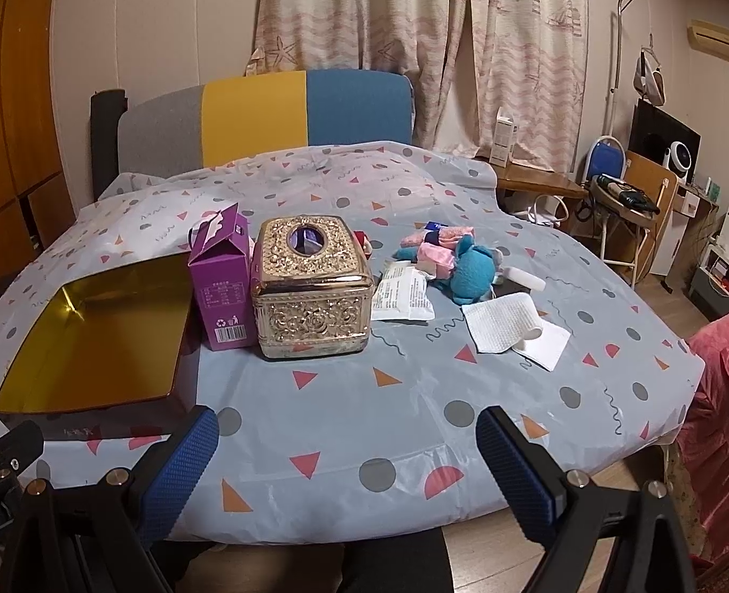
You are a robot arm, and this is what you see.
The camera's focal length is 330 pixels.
Distance from the tabletop near [406, 408] to the ornate gold tissue box near [313, 286]?
0.148 meters
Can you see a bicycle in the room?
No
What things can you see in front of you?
A gold-lined open box, a purple carton, an ornate gold box, a blue plush toy, a white packet, white cloths, a patterned cover, curtains and a folding chair
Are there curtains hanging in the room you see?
Yes
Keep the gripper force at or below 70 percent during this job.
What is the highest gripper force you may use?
70 percent
